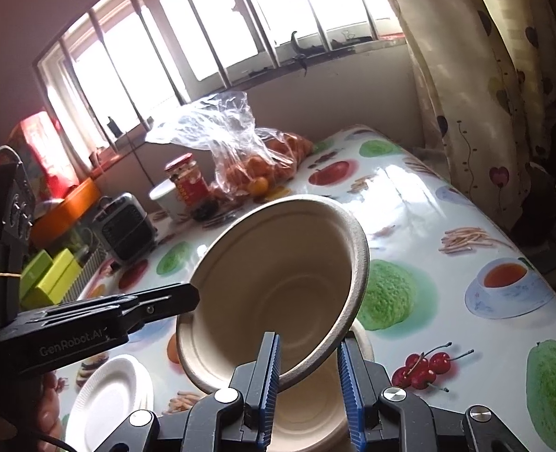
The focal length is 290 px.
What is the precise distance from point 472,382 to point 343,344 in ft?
0.443

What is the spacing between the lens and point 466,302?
201 mm

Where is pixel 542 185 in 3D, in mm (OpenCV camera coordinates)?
(620, -128, 460)

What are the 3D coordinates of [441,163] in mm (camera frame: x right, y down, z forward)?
(417, -176, 647)

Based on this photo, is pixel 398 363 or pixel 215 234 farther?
pixel 215 234

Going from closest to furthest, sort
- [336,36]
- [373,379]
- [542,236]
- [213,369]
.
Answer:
[373,379] < [213,369] < [542,236] < [336,36]

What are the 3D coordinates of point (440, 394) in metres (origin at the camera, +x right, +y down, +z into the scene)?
(0.116, 0.118, 0.154)

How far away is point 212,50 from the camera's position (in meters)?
0.659

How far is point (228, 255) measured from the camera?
20.9 cm

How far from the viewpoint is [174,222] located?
661 mm

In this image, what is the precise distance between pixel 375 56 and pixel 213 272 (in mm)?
718

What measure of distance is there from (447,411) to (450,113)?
0.550 metres

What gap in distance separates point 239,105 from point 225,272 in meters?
0.501

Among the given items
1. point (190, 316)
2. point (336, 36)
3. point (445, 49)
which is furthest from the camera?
point (336, 36)

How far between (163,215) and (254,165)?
0.341m

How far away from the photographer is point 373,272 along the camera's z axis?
0.283m

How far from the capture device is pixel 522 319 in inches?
6.23

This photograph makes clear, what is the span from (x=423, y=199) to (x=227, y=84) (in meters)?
0.613

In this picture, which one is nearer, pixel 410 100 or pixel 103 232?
pixel 103 232

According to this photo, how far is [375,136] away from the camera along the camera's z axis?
57.9 centimetres

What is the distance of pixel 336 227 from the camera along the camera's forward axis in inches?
6.42

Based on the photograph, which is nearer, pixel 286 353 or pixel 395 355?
pixel 286 353

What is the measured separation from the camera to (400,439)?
0.169 ft
